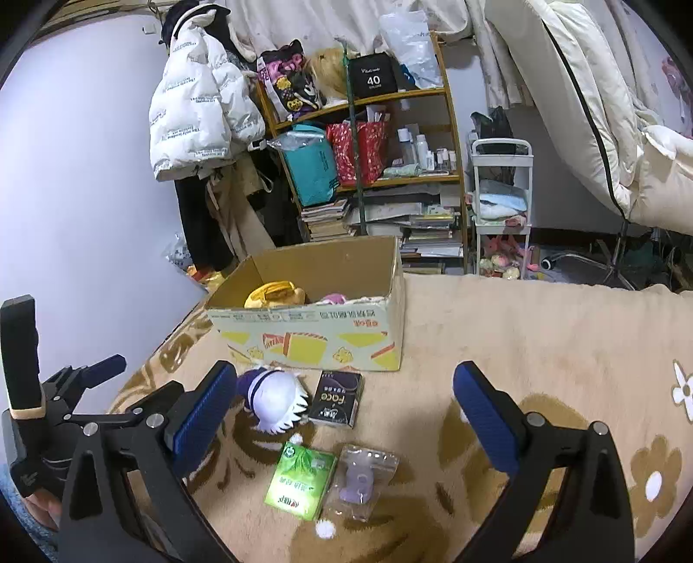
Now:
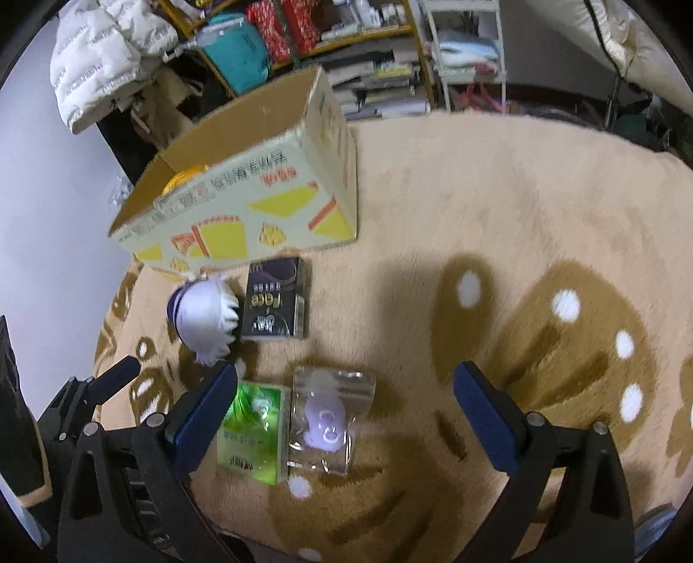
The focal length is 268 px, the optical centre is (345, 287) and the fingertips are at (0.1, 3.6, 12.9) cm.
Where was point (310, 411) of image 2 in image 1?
[350, 474]
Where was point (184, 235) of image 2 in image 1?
[276, 336]
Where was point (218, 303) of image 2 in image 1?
[293, 391]
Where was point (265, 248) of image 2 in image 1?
[333, 362]
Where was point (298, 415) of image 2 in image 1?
[339, 477]
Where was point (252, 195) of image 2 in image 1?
[343, 329]
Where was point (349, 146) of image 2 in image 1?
[403, 300]
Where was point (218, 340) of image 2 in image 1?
[286, 417]
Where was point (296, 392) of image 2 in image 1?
[341, 461]
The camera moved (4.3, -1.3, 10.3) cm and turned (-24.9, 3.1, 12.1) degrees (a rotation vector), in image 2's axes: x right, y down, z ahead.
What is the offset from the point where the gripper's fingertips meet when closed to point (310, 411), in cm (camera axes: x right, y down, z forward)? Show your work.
Same point in image 1: (350, 474)
Lens distortion: too large to triangulate
Depth ~ 17.0 cm
Right of the camera ~ -2.4 cm
Down from the camera ~ 8.6 cm
Offset = (right, down, depth) - fingertips = (-2.4, 8.6, 17.0) - (0.1, 3.6, 12.9) = (-2.5, 5.0, 4.1) cm
Is that point where the fingertips would close? no
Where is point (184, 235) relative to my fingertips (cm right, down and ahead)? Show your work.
Same point in image 1: (276, 336)
Lens distortion: too large to triangulate
Depth ~ 20.5 cm
Right of the camera ~ -14.3 cm
Down from the camera ~ -4.6 cm
Offset = (right, down, depth) - fingertips = (-14.3, -4.6, 20.5) - (0.1, 3.6, 12.9) = (-14.4, -8.2, 7.6) cm
Is that point where the fingertips would close? no
